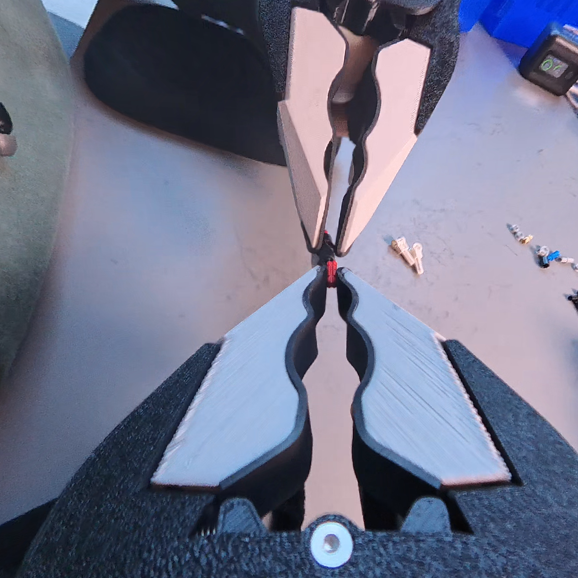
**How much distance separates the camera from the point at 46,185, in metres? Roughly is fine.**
The depth is 0.21 metres.

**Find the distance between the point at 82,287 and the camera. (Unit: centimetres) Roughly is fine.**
I'd estimate 20 centimetres.

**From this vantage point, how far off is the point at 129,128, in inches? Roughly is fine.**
11 inches, roughly.

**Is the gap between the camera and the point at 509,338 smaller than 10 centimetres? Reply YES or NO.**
NO.

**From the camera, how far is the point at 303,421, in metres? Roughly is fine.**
I'd say 0.07 metres.

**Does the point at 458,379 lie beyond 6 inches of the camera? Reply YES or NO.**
NO.

